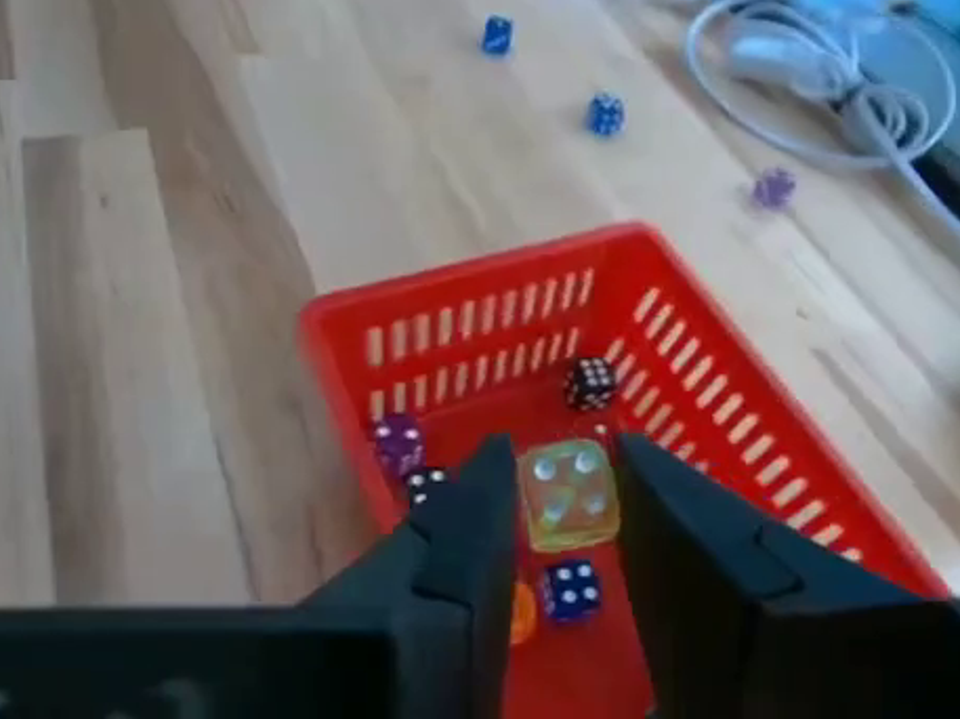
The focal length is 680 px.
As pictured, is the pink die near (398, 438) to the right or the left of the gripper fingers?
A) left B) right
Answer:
A
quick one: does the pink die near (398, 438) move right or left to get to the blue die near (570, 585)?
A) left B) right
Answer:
B
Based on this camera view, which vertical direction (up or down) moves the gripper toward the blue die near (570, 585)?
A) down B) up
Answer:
A
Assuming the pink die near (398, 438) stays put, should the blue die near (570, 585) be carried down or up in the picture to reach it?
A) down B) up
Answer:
B
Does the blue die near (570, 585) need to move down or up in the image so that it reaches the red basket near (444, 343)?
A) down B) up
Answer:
B
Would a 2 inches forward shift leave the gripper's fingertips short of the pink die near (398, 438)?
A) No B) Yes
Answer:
B
